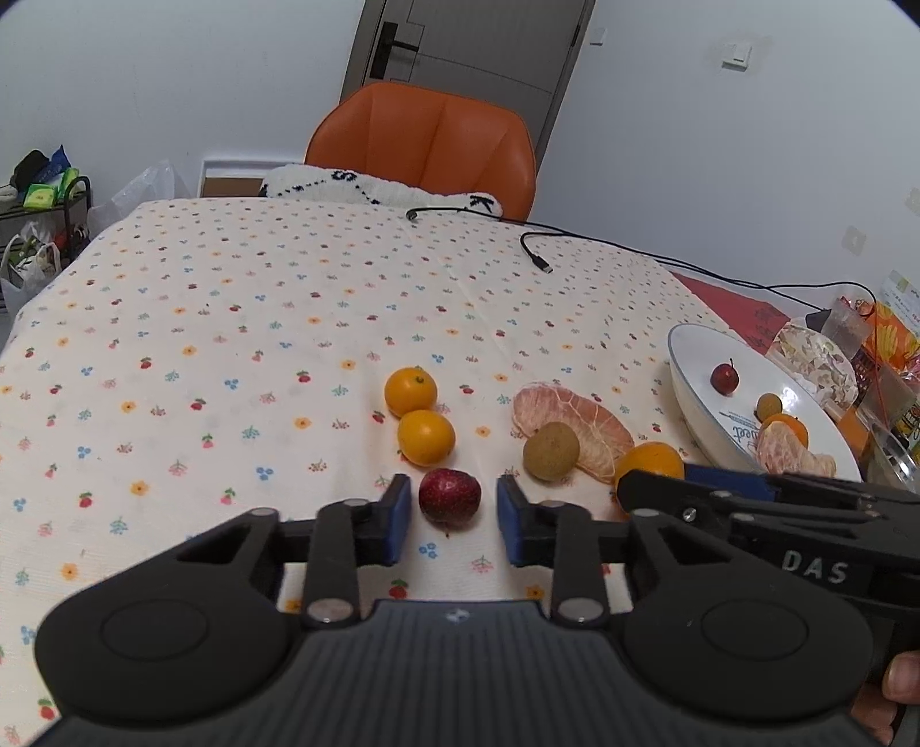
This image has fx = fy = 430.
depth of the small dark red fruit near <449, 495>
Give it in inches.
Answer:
5.9 inches.
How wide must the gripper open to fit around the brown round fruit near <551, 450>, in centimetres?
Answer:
2.9 centimetres.
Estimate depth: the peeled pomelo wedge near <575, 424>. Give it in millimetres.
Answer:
215 millimetres.
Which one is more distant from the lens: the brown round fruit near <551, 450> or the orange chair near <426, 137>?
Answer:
The orange chair.
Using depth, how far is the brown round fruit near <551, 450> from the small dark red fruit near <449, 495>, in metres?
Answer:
0.061 metres.
